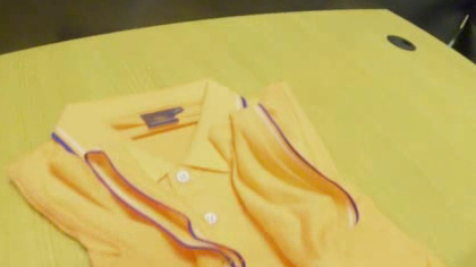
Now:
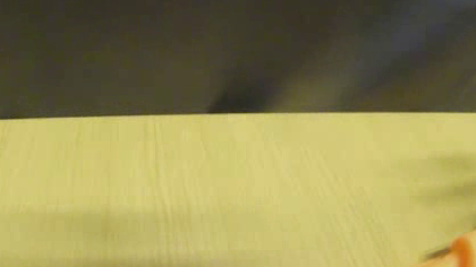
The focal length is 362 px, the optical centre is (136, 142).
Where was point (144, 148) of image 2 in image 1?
[14, 66]
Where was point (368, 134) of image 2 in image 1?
[161, 37]
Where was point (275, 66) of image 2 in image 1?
[82, 9]
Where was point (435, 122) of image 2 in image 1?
[228, 24]
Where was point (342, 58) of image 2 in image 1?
out of view
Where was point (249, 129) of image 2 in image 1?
[76, 47]
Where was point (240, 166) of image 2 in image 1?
[67, 64]
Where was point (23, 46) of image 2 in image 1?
out of view
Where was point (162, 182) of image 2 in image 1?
[22, 77]
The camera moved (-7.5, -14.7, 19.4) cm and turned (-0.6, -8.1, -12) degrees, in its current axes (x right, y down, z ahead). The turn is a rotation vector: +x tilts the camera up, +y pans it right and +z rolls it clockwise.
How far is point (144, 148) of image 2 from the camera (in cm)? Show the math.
In image 1: (14, 66)
Lens distortion: too large to triangulate
Depth ~ 26.7 cm
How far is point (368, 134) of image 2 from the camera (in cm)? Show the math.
In image 1: (161, 37)
Lens distortion: too large to triangulate
Depth ~ 28.4 cm
